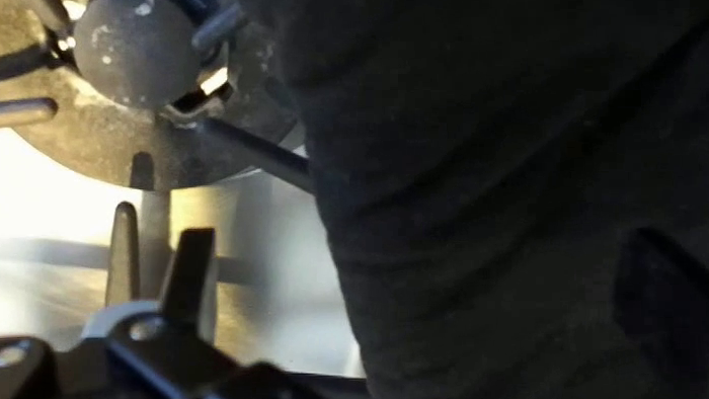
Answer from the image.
Is pixel (334, 140) nearer the camera than pixel (676, 125), or is it the reverse? Reply in plain English. -> For pixel (334, 140) versus pixel (676, 125), closer to the camera is pixel (334, 140).
how far away is pixel (550, 212) from the camera in this shot
Use cm. Reply in plain English. -> Pixel (550, 212) lies at roughly 18 cm from the camera.
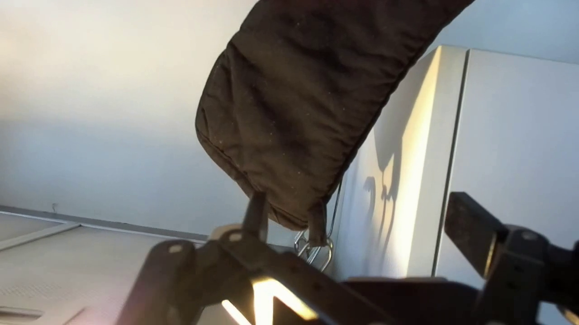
Is pixel (56, 266) nearer the camera than pixel (37, 301), or is it the reverse? Reply in plain English. -> For pixel (56, 266) versus pixel (37, 301), closer to the camera is pixel (37, 301).
how far away is pixel (435, 263) from the camera in this shot
Use cm. Reply in plain English. -> Pixel (435, 263) lies at roughly 25 cm from the camera.
